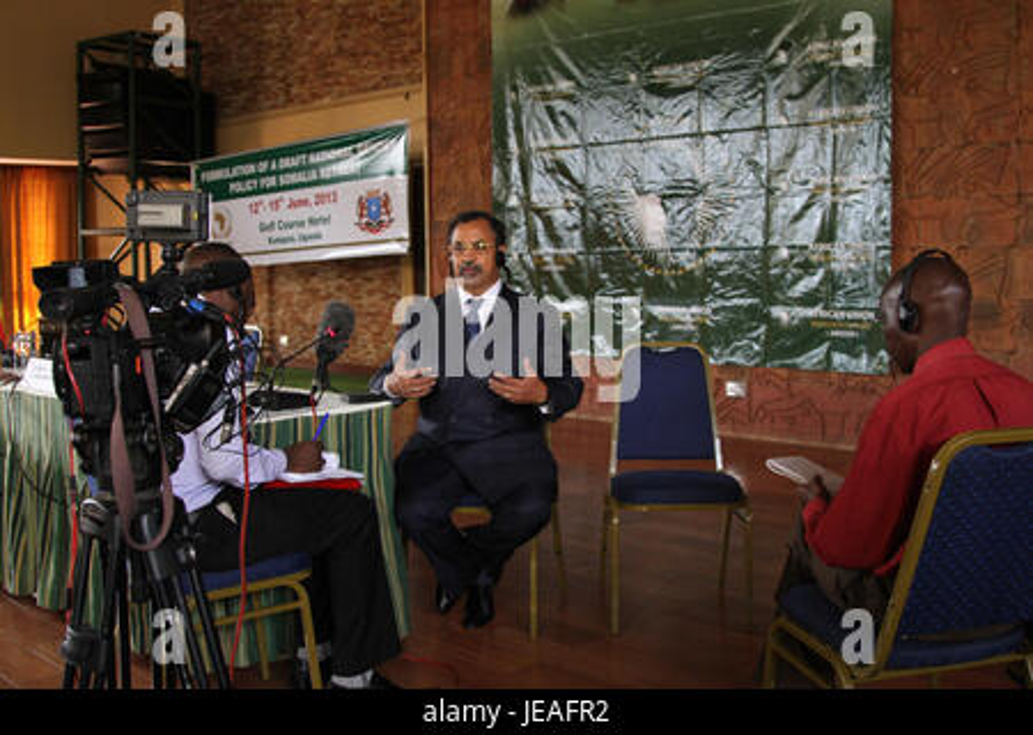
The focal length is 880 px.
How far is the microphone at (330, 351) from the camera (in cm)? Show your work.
Edge pixels: (344, 301), (317, 393)
Actual span across the line of sight ≈ 21.5 cm
Apparent span = sqrt((344 - 317)^2 + (393 - 301)^2) = 96 px
Depth = focal length * actual span / apparent span = 880 * 21.5 / 96 = 197.1 cm
